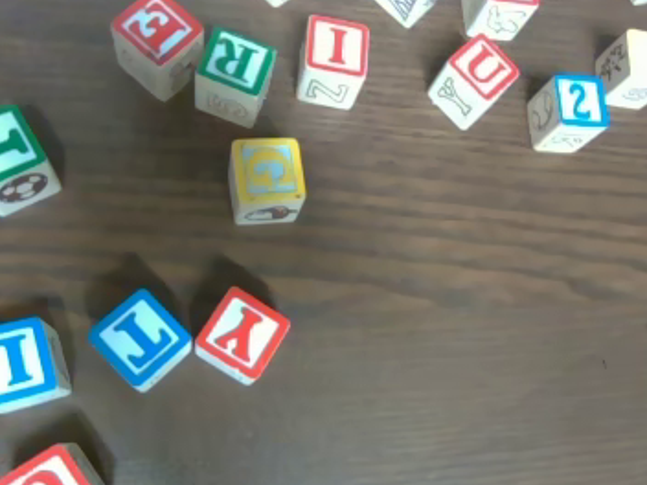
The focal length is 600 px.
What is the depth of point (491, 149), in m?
0.33
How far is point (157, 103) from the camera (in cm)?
29.1
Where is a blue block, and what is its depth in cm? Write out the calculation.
Pixel: (140, 337)
Edges: (115, 310), (169, 370)
Size in the image = √((169 − 115)² + (370 − 310)²) = 81 px
Actual size ≈ 3.2 cm
Depth = focal length × actual size ÷ size in the image = 600 × 3.2 ÷ 81 = 23.7 cm
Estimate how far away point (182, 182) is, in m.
0.29
